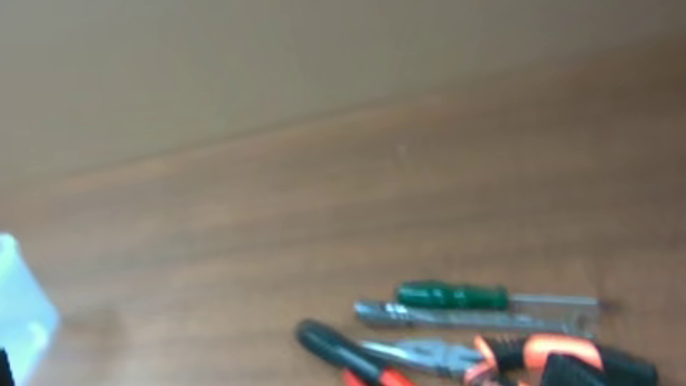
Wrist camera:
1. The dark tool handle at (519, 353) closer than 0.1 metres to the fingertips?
no
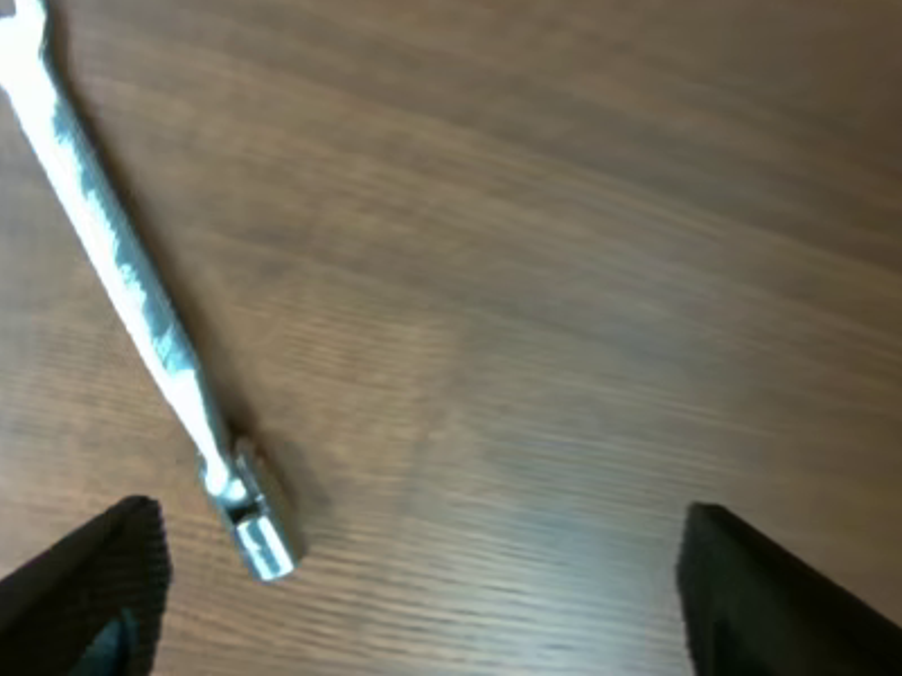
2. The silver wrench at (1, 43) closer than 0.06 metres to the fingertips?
no
